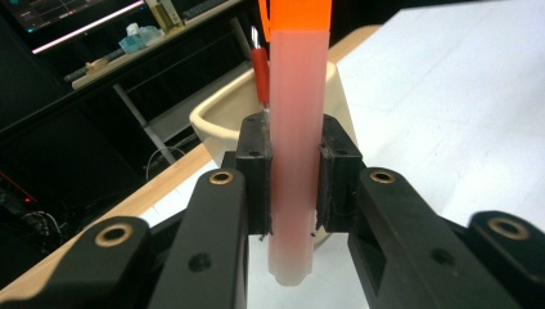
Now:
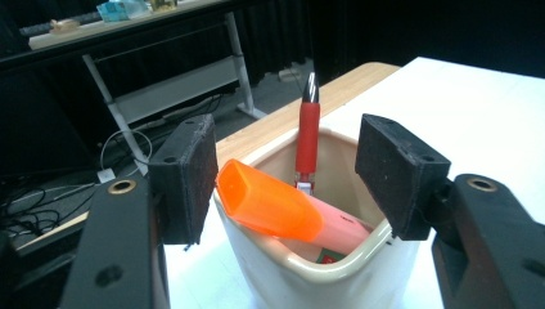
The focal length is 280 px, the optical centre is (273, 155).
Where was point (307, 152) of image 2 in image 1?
[260, 83]
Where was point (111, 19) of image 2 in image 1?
[132, 51]
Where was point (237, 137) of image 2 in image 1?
hidden
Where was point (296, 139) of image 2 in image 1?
[251, 77]
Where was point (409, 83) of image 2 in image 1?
[391, 34]
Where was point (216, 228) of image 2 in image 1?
hidden
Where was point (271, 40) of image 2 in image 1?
hidden
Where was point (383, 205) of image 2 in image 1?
on the gripper
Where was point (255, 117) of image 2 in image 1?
hidden
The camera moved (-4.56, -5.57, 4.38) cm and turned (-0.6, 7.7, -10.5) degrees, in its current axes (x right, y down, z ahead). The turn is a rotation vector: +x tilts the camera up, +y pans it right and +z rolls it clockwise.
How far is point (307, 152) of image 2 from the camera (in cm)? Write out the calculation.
Same point in image 1: (260, 83)
Lens distortion: small
With the camera's turn undone = (260, 83) rotated by (0.6, -7.7, 10.5) degrees = (236, 74)
Parallax in y = 74 − 152 = -78 px
Pixels from centre = 74 − 155 = -81 px
Depth = (focal length × move down − pixels from centre × move ahead) / parallax = (280 × (-5.57) − (-81) × 4.38) / (-78) = (-1559.6 − (-354.78)) / (-78) = -1204.82 / (-78) = 15.4 cm
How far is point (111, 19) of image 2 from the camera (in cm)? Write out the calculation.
Same point in image 1: (132, 51)
Lens distortion: small
With the camera's turn undone = (132, 51) rotated by (0.6, -7.7, 10.5) degrees = (105, 10)
Parallax in y = 10 − 19 = -9 px, too small to triangulate
Depth ≈ 95.2 cm
